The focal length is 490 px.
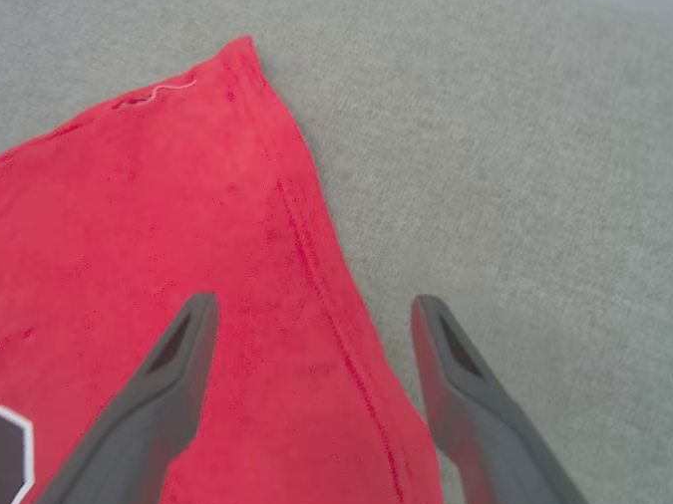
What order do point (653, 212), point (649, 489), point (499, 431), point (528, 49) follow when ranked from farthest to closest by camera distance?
1. point (528, 49)
2. point (653, 212)
3. point (649, 489)
4. point (499, 431)

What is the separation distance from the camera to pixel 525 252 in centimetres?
21.5

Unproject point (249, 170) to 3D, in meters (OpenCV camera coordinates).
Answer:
(-0.041, -0.038, 0.229)

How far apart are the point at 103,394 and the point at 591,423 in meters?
0.19

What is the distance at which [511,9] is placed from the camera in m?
0.28

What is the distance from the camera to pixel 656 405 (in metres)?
0.19

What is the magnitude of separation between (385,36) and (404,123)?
60mm

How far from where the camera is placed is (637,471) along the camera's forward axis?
183 millimetres

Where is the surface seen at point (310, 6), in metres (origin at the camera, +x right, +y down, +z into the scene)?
(-0.015, -0.141, 0.282)

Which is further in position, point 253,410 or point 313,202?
point 313,202

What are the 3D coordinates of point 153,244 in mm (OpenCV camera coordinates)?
(-83, -4, 217)

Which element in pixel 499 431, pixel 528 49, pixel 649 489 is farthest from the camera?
pixel 528 49

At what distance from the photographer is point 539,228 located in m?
0.22

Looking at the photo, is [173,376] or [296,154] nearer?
[173,376]

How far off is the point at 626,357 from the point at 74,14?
34.1 centimetres

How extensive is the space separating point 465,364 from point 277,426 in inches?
4.34

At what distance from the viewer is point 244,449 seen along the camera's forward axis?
17.8cm

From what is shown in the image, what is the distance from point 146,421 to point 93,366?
0.14 meters

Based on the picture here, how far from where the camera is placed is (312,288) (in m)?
0.20

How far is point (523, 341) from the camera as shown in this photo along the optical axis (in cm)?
20.0

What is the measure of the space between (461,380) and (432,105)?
0.19m

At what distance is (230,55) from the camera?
255 mm

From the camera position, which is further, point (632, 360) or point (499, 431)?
point (632, 360)
